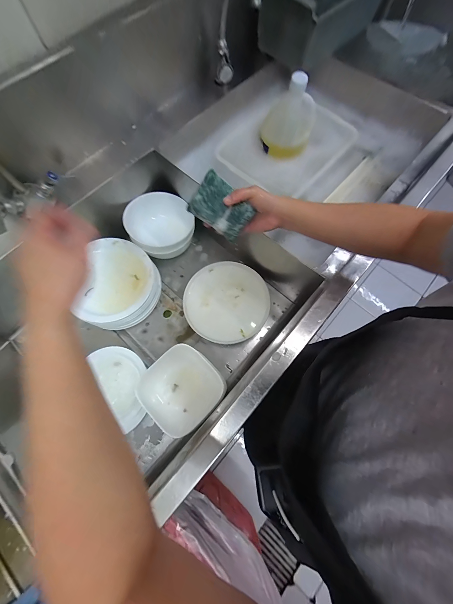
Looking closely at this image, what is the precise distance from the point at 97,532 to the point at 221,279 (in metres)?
0.573

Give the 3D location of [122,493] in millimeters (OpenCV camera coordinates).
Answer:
(-73, 135, 167)

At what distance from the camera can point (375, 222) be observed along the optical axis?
0.335 m

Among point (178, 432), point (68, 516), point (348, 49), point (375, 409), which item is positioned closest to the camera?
point (68, 516)

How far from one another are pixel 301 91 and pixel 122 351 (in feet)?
2.606

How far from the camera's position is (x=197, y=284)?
670 mm

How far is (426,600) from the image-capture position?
11.2cm

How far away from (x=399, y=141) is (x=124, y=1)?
2.501ft

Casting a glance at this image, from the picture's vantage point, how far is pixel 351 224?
0.355 meters

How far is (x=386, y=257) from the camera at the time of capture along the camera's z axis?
0.363 m

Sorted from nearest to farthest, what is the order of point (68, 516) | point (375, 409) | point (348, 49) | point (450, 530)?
point (450, 530)
point (68, 516)
point (375, 409)
point (348, 49)

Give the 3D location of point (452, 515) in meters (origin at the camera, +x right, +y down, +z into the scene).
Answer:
(0.114, 0.107, 0.119)

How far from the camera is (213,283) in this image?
67.6 centimetres

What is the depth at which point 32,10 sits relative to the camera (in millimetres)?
413

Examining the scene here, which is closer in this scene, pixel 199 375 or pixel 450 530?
pixel 450 530

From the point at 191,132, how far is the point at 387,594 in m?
0.846

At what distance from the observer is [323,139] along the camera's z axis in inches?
28.18

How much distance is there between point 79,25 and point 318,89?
67.6 cm

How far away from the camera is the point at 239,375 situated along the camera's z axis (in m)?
0.599

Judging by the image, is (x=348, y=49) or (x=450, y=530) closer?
(x=450, y=530)

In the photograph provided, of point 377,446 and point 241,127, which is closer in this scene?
point 377,446

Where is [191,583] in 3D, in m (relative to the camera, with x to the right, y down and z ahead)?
(-0.022, 0.174, 0.147)

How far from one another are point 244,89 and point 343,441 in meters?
0.847
